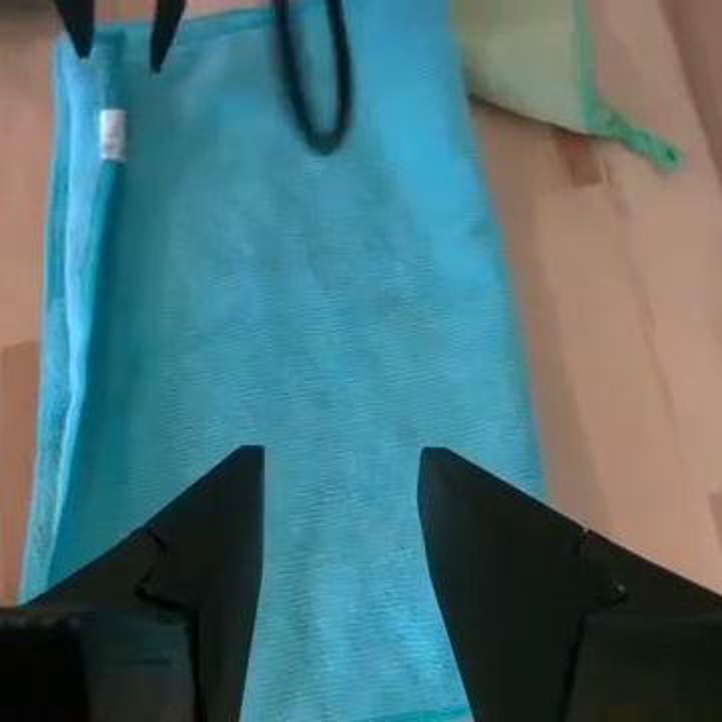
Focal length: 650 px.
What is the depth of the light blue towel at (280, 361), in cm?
25.4
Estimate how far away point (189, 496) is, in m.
0.084
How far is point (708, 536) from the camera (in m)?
0.224
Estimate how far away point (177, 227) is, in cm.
27.3
